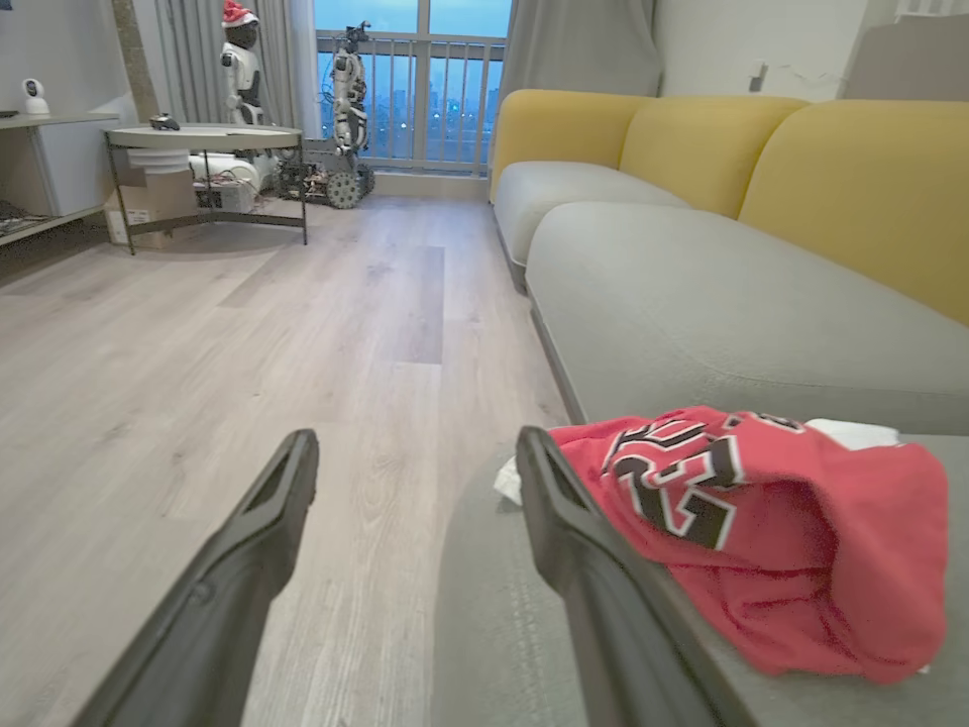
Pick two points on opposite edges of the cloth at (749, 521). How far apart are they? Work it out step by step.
Real size ≈ 12.0 cm
Opposite edges: (738, 650), (759, 414)
Size in the image = sqrt((759 - 738)^2 + (650 - 414)^2) = 237 px
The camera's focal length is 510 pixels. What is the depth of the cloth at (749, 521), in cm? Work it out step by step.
Distance from the camera = focal length * real size / size in the image = 510 * 12.0 / 237 = 25.8 cm
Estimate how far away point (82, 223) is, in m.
2.38
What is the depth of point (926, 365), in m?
0.61
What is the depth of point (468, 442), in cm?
103.2
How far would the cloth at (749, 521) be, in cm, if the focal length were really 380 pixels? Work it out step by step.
Distance from the camera = focal length * real size / size in the image = 380 * 12.0 / 237 = 19.2 cm
